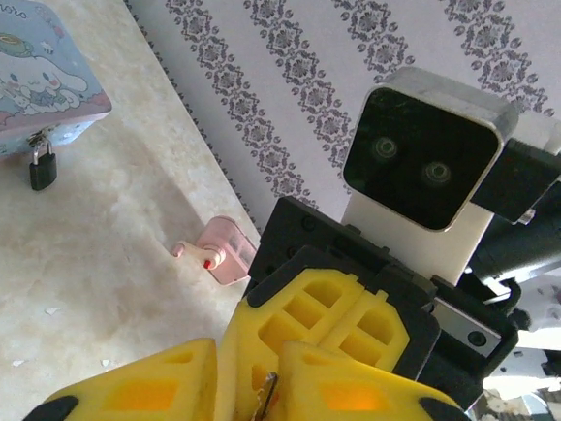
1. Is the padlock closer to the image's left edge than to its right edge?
Yes.
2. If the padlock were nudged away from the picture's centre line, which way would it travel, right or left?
Left.
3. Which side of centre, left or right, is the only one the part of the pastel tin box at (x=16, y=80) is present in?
Left.
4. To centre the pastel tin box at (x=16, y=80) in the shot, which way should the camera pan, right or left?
Left.
